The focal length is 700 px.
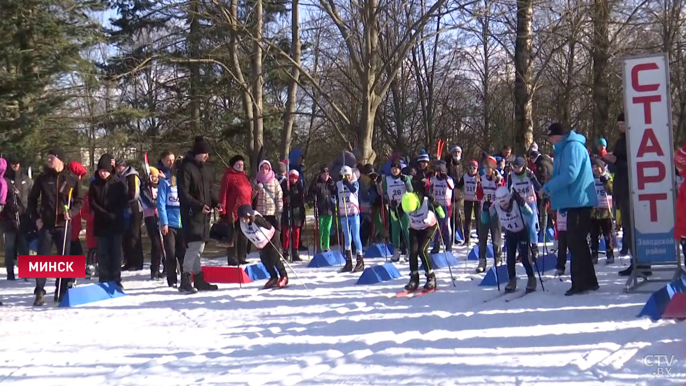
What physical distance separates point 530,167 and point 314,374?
29.9 feet

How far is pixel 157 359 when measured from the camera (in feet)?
19.9

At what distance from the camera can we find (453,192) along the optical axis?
13008 millimetres

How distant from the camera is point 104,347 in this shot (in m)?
6.66

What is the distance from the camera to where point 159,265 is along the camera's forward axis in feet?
37.3

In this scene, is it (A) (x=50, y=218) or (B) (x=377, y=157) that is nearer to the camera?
(A) (x=50, y=218)

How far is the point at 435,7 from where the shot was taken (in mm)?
14641

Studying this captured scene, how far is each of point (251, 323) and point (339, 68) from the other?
47.9ft

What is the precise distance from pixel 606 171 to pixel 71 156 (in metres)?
17.0

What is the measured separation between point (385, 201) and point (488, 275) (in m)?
5.57

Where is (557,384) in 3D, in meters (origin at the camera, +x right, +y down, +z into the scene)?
(1.47, 1.31, 4.76)

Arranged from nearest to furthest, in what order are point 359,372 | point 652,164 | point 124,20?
point 359,372
point 652,164
point 124,20

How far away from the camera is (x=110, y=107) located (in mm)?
23250

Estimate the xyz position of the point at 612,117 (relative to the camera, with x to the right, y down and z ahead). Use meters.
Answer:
(11.42, -3.18, 29.47)

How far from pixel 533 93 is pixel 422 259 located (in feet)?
33.2

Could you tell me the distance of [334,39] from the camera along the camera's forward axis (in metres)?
21.0

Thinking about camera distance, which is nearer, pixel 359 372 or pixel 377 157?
pixel 359 372

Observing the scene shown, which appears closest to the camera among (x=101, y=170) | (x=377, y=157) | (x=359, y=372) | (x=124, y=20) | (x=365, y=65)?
(x=359, y=372)

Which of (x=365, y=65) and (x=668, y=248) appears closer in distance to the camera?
(x=668, y=248)

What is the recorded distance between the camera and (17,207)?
11.4 metres

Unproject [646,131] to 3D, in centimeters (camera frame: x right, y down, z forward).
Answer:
(340, -69, 780)

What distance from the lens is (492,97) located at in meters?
33.5

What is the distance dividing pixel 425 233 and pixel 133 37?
59.3 feet
